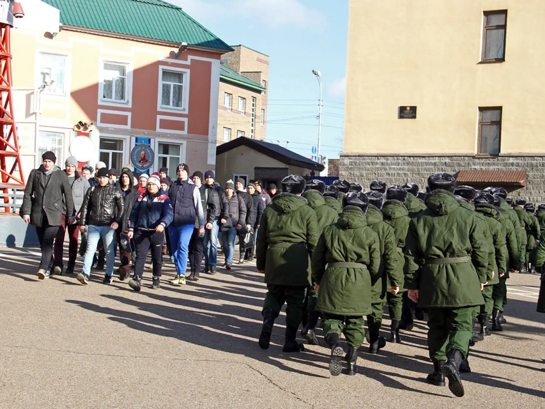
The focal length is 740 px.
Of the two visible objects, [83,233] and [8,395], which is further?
[83,233]

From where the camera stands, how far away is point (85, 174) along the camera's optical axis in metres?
15.4

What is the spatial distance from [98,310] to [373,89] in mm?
18917

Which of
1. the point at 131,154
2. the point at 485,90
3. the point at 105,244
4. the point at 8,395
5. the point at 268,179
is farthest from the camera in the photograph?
the point at 268,179

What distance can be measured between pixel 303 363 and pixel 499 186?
1916cm

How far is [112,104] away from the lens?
30688 millimetres

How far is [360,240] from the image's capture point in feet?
22.3

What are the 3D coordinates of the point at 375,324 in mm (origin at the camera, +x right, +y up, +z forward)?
(1072, -1248, 7734)

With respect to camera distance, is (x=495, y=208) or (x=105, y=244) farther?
(x=105, y=244)

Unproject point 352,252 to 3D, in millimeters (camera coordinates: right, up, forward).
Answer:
(731, -436, 6801)

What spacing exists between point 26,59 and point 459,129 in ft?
54.5

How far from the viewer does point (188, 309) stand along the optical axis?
9.94 m

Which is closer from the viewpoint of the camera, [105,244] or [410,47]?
[105,244]

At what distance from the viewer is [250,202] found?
52.9 ft

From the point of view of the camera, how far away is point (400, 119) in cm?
2622

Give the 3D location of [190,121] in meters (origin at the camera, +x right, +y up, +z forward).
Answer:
(-3.54, 3.61, 32.23)

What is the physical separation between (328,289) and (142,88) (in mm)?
25772

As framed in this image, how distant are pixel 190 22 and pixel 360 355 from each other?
1084 inches

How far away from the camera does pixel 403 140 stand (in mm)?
26307

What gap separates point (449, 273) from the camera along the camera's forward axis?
6416 millimetres

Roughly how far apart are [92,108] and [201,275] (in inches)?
723

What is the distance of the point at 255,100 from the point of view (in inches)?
2383

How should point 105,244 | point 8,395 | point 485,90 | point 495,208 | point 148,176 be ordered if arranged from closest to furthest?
point 8,395 → point 495,208 → point 105,244 → point 148,176 → point 485,90
